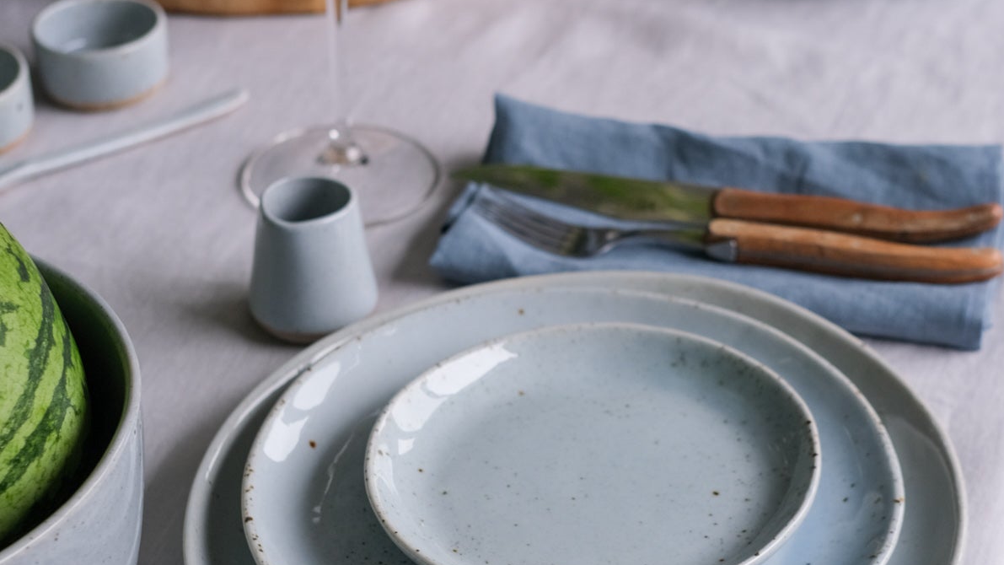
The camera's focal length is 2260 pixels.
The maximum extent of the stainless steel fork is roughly 22 centimetres.
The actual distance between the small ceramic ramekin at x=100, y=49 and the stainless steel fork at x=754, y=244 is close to 35 centimetres.
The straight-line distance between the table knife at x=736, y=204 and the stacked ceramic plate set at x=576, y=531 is 21 centimetres.
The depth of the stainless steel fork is 94 centimetres.
